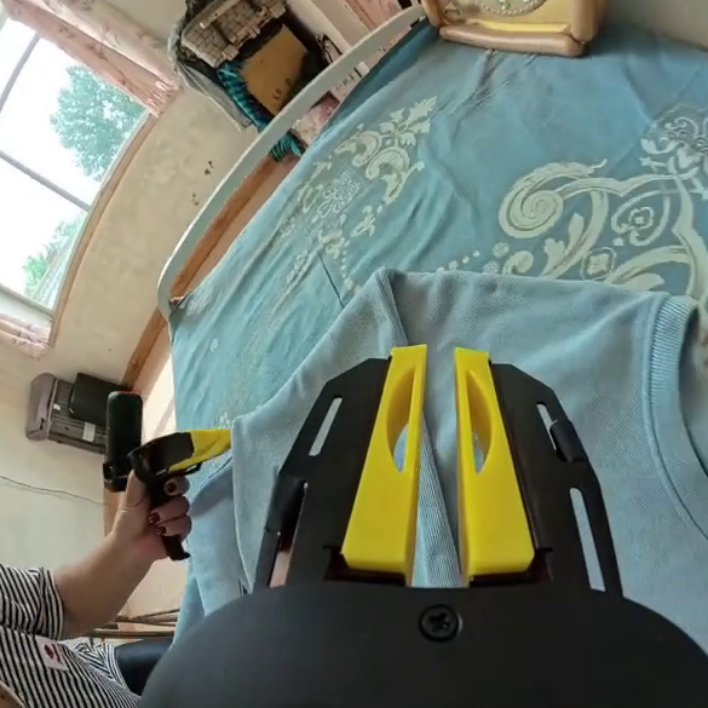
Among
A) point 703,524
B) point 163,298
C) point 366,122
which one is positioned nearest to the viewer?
point 703,524

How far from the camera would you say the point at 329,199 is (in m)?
0.522

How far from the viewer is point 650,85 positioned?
20.0cm

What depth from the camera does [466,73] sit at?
0.413 m

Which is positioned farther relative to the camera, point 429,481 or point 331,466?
point 429,481

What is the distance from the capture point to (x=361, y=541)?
6.2 centimetres

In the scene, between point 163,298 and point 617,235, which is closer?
point 617,235

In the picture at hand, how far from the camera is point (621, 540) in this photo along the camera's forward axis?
0.476 feet

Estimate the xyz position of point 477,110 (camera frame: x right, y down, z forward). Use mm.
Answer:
(147, -330, 365)

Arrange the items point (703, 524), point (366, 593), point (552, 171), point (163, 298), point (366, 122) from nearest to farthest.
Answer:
point (366, 593) < point (703, 524) < point (552, 171) < point (366, 122) < point (163, 298)

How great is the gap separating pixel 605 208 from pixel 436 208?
185 mm

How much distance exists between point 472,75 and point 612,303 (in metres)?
0.455

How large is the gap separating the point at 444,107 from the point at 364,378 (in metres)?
0.498

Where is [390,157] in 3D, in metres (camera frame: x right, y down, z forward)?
(0.042, -0.290, 0.455)

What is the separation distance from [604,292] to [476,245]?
137 mm

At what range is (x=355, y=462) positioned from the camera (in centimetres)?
7.9

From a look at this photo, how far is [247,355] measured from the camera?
0.522 m

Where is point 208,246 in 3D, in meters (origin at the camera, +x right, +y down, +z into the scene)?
(-1.354, -0.956, 2.927)

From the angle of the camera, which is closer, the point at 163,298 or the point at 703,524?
the point at 703,524

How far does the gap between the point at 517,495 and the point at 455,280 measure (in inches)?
10.01

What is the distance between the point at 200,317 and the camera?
70.6cm

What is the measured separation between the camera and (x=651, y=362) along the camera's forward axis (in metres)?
0.157

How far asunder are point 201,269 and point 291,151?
1364 mm
